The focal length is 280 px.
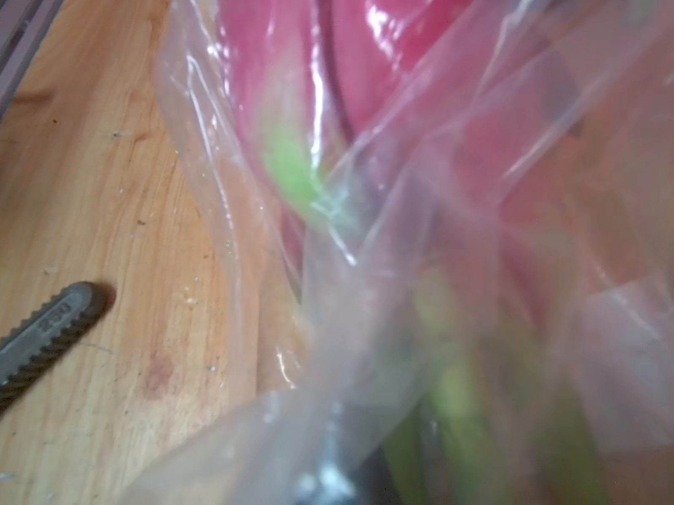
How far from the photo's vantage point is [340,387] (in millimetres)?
111

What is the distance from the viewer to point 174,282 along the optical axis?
5.39 inches

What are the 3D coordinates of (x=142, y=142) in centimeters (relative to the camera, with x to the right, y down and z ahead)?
(-11.7, -6.2, 17.4)

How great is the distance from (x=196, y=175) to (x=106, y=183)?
49 millimetres

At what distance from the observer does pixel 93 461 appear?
110 millimetres

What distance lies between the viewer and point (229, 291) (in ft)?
0.44

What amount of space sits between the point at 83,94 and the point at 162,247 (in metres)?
0.14

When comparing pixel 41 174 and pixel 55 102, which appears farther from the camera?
pixel 55 102

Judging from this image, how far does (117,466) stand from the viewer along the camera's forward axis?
109mm

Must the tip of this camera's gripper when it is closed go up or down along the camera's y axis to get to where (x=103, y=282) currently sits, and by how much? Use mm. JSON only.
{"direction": "up", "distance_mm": 36}

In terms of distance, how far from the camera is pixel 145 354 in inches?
4.89

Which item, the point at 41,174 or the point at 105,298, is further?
the point at 41,174

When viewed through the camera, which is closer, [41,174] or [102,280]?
[102,280]

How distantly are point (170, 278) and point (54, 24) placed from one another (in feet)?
0.81

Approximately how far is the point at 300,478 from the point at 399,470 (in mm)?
34

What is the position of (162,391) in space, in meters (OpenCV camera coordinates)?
(-0.070, 0.052, 0.118)

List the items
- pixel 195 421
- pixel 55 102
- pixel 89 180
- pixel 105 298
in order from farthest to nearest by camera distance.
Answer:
pixel 55 102 → pixel 89 180 → pixel 105 298 → pixel 195 421

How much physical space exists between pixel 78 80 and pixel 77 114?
3.4 cm

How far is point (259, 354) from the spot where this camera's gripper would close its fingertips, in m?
0.05

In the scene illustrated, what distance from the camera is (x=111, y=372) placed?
0.400ft

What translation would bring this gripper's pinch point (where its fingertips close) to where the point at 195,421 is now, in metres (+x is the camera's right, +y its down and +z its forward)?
(-0.059, 0.012, 0.017)

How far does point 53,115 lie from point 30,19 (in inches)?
4.91

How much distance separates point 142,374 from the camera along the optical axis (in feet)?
0.40

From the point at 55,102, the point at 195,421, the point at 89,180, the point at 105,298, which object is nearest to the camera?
the point at 195,421

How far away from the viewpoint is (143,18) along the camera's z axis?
0.23m

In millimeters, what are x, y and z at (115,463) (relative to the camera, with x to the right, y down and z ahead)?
(-81, 72, 109)
